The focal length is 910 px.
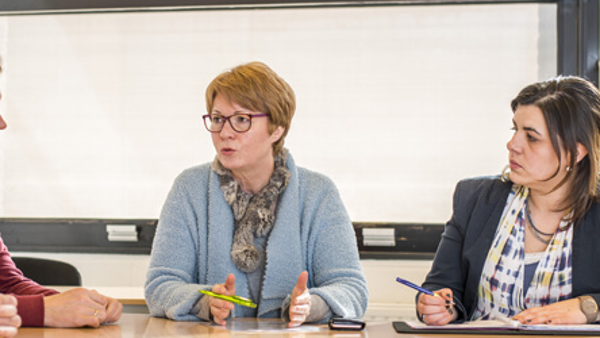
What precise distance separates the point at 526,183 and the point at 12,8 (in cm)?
244

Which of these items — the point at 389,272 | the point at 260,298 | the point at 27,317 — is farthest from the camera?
the point at 389,272

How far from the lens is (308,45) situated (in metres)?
3.72

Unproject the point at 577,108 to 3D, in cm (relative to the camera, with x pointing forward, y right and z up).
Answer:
(246, 74, 16)

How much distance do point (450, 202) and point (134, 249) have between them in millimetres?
1297

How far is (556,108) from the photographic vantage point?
8.10ft

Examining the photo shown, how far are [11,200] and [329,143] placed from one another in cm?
140

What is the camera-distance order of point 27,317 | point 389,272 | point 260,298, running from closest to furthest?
point 27,317
point 260,298
point 389,272

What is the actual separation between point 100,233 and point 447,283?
1.77 meters

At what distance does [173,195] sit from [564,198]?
1.06m

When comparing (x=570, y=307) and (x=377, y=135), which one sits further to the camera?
(x=377, y=135)

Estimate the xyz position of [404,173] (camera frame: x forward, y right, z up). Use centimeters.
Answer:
(365, 42, -2)

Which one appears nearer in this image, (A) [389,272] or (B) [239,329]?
(B) [239,329]

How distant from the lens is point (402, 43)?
12.1 feet

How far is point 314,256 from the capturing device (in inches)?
97.8

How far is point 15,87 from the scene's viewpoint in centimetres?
392

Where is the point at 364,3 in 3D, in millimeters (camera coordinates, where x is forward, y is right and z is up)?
(3681, 260, 670)

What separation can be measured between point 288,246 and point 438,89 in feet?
4.72

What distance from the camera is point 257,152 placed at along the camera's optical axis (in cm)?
248

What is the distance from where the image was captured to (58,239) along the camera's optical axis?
12.5 feet

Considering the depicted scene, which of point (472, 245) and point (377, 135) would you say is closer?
point (472, 245)

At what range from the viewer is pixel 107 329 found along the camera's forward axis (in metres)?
2.02

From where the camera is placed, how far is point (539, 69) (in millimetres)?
3626
